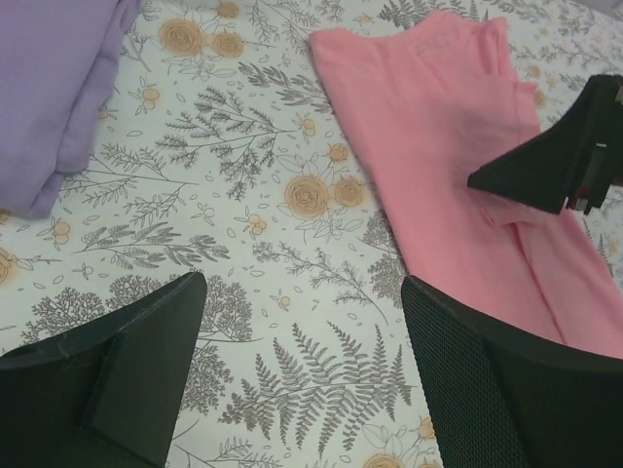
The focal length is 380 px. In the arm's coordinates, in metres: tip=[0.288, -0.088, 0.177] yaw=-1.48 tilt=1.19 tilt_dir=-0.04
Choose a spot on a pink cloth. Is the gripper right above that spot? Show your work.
Pink cloth: at (431, 101)
Going straight down, the gripper lands at: (240, 317)
Offset right in the image: about 0.187 m
Offset up in the image: about 0.227 m
Image right, in the arm's axes = (cos(yaw), sin(yaw)) = (cos(-1.48), sin(-1.48)) = (0.091, -0.996)
Image up, in the arm's axes = (-sin(yaw), cos(yaw)) = (0.996, 0.091)
Move = offset right * image right + offset up * image up = 0.187 * (0.091, -0.996) + 0.227 * (0.996, 0.091) = (0.243, -0.166) m
Goal = tip + move = (0.288, -0.088) + (0.243, -0.166) = (0.531, -0.254) m
Distance to move = sqrt(0.243^2 + (-0.166)^2) = 0.294 m
Lined up (within 0.02 m)? 0.294 >= 0.02, so no
